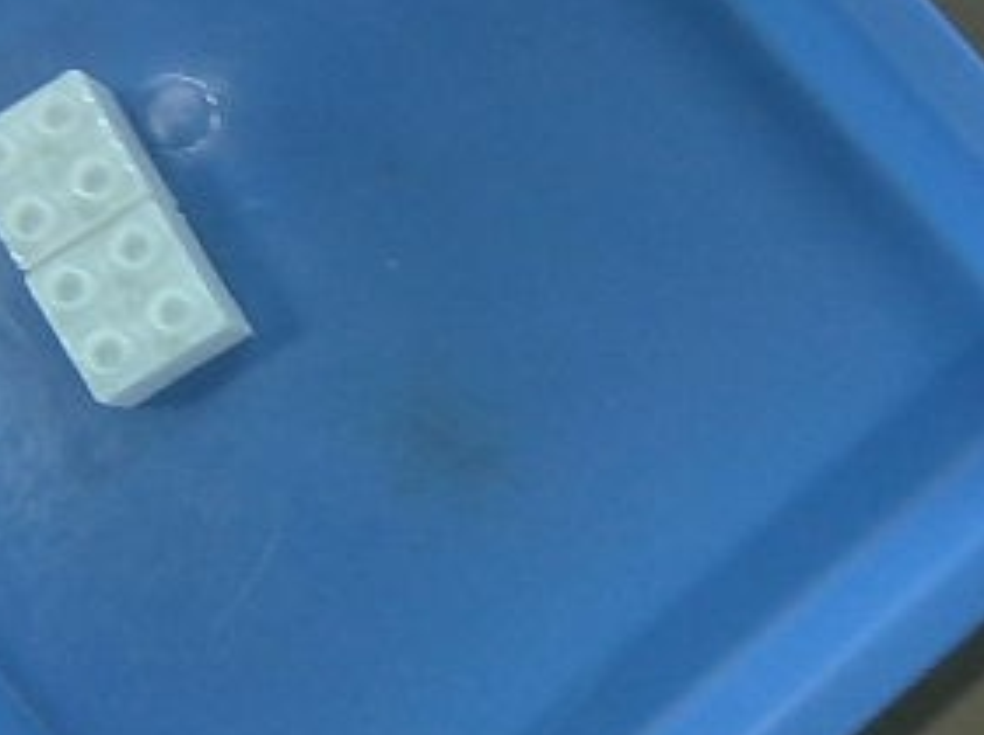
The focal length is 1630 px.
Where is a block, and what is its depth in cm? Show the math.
Location: (138, 306)
Opposite edges: (92, 231), (179, 375)
Span in pixels = sqrt((179 - 92)^2 + (375 - 231)^2) = 168 px
True span: about 3.7 cm
Distance from the camera = focal length * true span / span in pixels = 1630 * 3.7 / 168 = 35.9 cm
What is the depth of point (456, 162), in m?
0.371
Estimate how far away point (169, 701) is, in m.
0.376
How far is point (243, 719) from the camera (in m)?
0.376
